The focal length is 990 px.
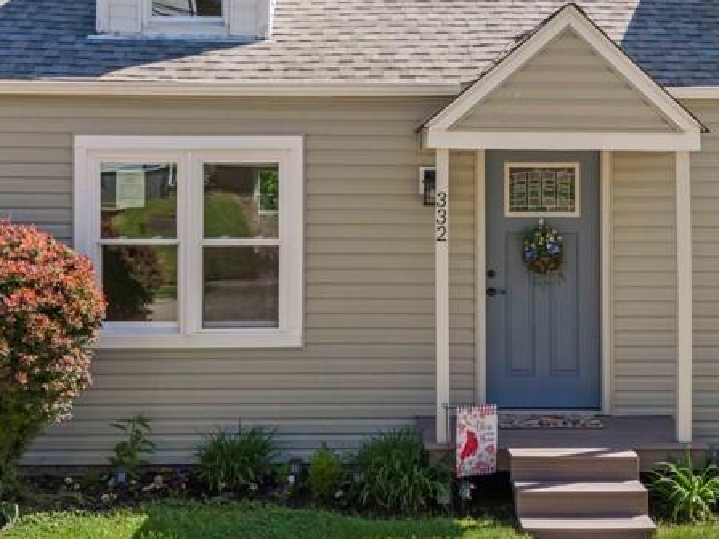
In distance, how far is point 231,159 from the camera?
26.9 ft

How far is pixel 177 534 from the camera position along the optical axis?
6719 mm

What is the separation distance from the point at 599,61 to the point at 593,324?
2347mm

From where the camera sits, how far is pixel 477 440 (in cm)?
737

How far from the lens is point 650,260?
8267 mm

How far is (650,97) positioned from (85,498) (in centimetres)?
526

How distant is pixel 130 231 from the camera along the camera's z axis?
8.24 metres

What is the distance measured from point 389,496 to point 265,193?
2629 millimetres

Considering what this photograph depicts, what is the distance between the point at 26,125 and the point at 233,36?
188cm

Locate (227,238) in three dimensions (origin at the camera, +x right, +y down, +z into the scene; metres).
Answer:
(-1.09, -0.27, 8.26)

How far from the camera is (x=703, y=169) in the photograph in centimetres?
817

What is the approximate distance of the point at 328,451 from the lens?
793cm

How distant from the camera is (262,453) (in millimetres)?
8020

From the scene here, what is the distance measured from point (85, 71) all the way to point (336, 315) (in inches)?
113

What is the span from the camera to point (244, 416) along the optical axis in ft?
27.3

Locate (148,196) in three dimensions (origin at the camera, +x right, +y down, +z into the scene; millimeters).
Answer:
(-1738, -613, 8244)

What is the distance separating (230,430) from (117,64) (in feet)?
10.4

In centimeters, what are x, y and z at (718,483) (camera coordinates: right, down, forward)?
(265, 157, 740)
